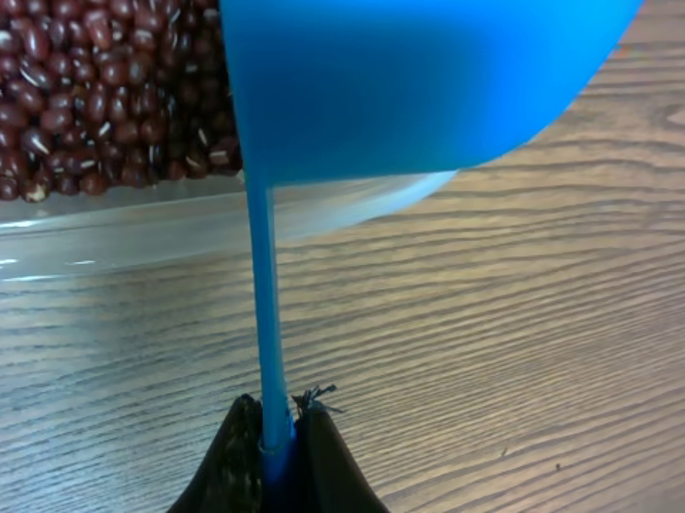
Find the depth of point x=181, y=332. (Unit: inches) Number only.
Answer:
6.6
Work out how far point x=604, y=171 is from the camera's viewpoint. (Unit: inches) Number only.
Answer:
9.3
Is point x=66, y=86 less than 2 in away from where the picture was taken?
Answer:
nope
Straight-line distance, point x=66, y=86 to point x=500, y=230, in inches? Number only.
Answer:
7.1
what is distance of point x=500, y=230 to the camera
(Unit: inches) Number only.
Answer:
8.6
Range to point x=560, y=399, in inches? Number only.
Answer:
10.2
